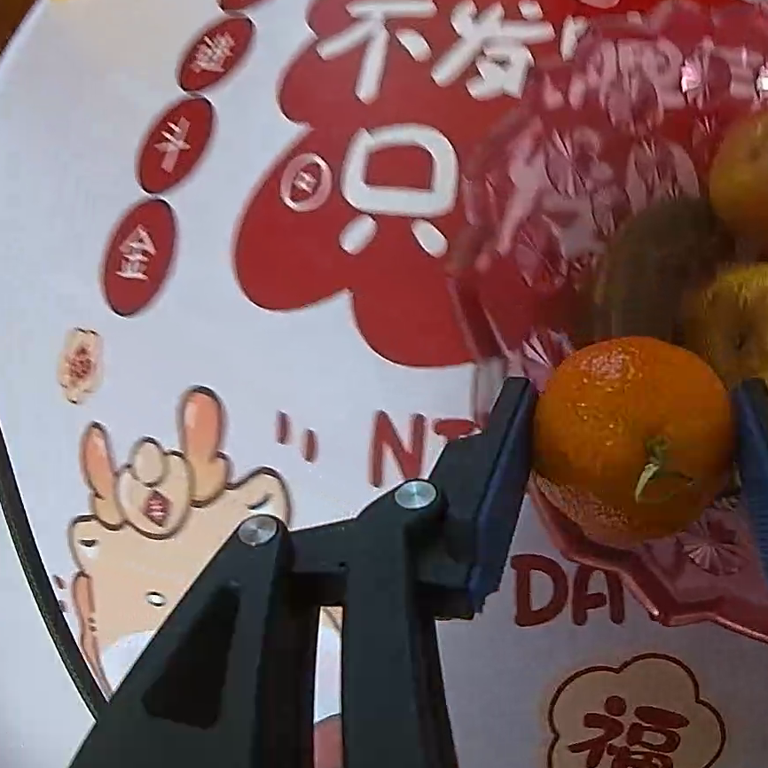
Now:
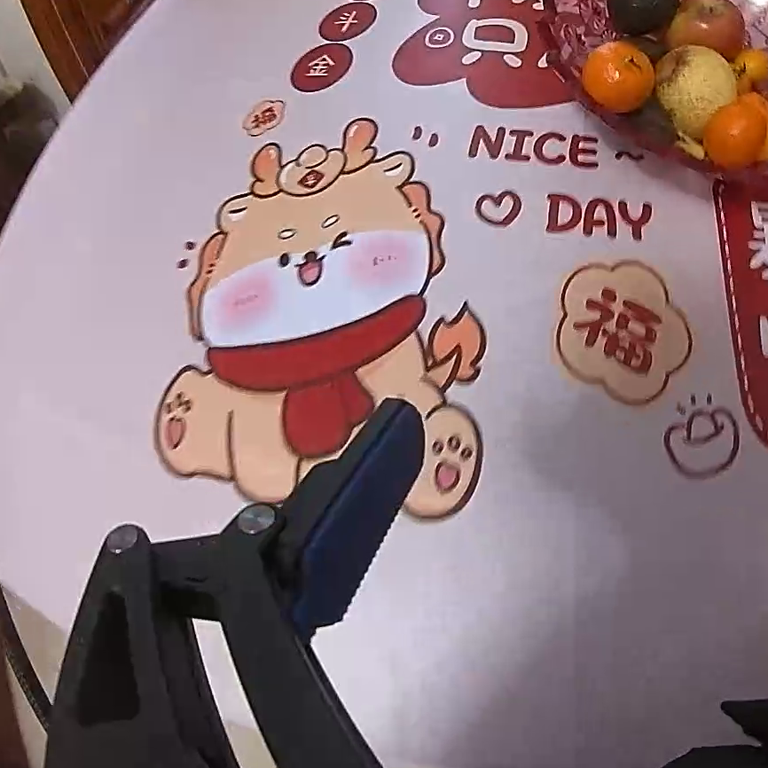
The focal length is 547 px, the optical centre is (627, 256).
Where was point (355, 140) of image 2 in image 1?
[197, 436]
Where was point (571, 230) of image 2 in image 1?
[554, 617]
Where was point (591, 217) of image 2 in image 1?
[584, 593]
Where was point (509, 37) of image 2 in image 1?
[424, 176]
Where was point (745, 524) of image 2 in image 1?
out of view
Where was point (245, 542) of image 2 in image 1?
on the gripper
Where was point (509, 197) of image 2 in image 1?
hidden
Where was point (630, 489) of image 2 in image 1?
out of view
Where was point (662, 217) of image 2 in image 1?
hidden
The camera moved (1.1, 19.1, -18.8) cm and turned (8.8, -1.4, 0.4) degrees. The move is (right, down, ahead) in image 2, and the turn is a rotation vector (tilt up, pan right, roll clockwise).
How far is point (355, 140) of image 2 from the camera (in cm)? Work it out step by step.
In image 1: (197, 436)
Lens distortion: too large to triangulate
Depth by eye ≈ 35.3 cm
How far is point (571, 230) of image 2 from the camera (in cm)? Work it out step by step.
In image 1: (554, 617)
Lens distortion: too large to triangulate
Depth by eye ≈ 34.9 cm
